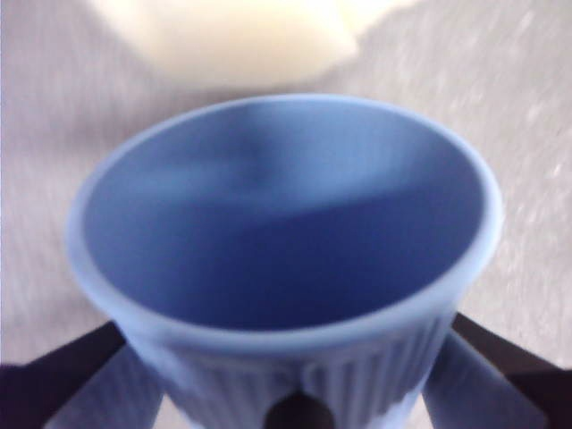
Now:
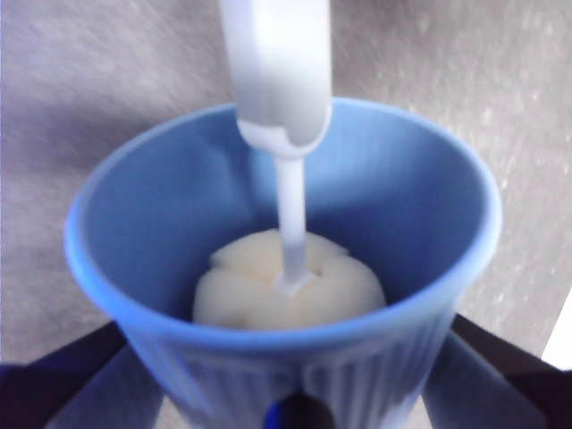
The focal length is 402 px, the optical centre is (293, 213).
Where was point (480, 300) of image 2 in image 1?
[526, 166]
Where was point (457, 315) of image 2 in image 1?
on the gripper
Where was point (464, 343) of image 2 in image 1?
on the gripper
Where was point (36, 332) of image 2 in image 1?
out of view
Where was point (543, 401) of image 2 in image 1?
on the gripper
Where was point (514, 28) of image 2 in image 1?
out of view
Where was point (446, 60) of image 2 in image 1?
out of view
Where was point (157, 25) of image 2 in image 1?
out of view
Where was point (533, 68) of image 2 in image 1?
out of view
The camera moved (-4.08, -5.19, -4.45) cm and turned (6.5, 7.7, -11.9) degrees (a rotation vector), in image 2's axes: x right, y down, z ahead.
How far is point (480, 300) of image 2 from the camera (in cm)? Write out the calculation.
Same point in image 1: (526, 166)
Lens distortion: small
Corrected for the turn = (526, 166) rotated by (-6.5, -7.7, 11.9) degrees = (459, 254)
Disparity in y = 254 − 300 = -46 px
Pixels from centre = 254 − 213 = 41 px
Depth = (focal length × move down − pixels from centre × move ahead) ÷ disparity = (402 × (-5.19) − 41 × (-4.45)) ÷ (-46) = (-2086.38 − (-182.45)) ÷ (-46) = -1903.93 ÷ (-46) = 41.4 cm
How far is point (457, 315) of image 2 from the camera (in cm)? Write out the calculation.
Same point in image 1: it moves with the camera, so can't triangulate
Depth ≈ 9.3 cm
